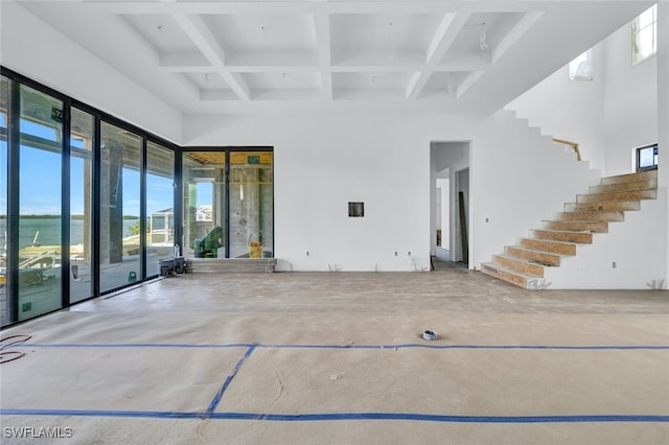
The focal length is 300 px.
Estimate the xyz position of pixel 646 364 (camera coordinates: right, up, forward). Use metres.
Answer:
(2.64, -1.20, 2.52)

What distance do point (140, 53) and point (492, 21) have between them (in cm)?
517

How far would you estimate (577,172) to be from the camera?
283 inches

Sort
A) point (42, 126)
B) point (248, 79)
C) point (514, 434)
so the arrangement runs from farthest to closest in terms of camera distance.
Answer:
1. point (248, 79)
2. point (42, 126)
3. point (514, 434)

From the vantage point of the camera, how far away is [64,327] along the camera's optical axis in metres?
3.40

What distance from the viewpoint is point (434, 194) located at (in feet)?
32.5

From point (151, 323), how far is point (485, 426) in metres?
3.55

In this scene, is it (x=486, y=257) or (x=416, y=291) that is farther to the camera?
(x=486, y=257)

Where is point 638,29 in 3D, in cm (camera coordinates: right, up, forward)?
(813, 516, 797)

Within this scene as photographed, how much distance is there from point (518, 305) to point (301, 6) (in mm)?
4898

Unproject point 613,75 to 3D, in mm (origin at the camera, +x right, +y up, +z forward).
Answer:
(7822, 4124, 8359)

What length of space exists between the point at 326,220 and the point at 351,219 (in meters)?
0.61

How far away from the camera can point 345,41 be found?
469 centimetres

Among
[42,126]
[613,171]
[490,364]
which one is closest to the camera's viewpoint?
[490,364]

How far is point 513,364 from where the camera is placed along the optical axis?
2.51m

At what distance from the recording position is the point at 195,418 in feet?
6.07

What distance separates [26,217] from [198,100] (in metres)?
3.80

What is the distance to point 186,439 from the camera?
5.52 feet

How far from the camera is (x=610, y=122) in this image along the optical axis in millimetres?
8406

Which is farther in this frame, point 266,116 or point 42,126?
point 266,116

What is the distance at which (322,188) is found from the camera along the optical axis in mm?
7270

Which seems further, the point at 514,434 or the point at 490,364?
the point at 490,364

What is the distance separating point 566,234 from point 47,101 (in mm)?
8785
